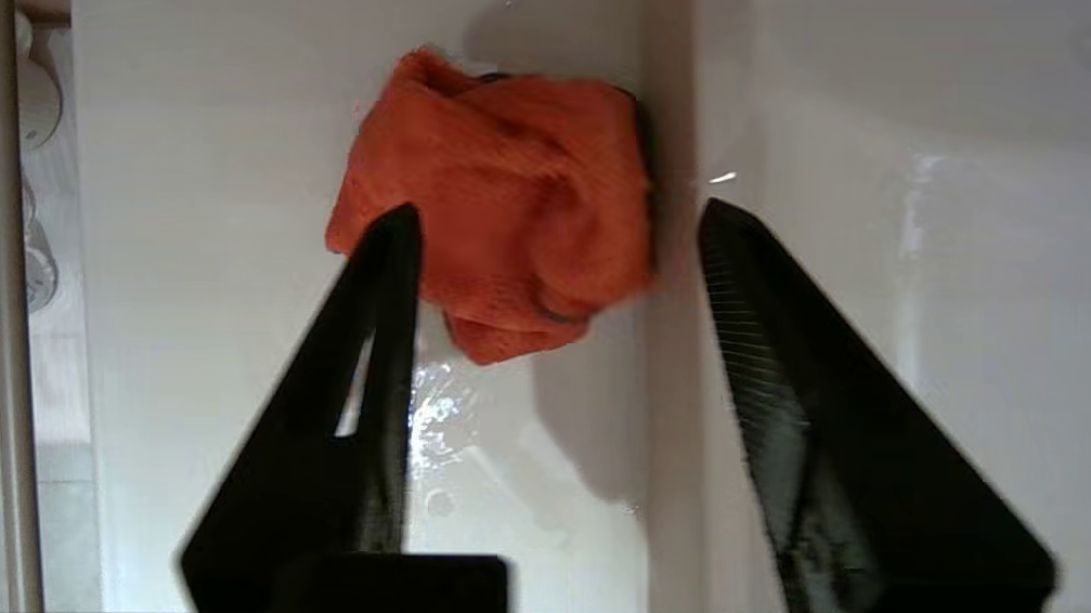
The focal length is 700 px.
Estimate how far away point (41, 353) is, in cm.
69.2
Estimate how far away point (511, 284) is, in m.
0.250
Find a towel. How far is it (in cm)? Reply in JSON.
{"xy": [508, 194], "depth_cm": 23.6}
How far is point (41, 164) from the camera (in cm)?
68.7
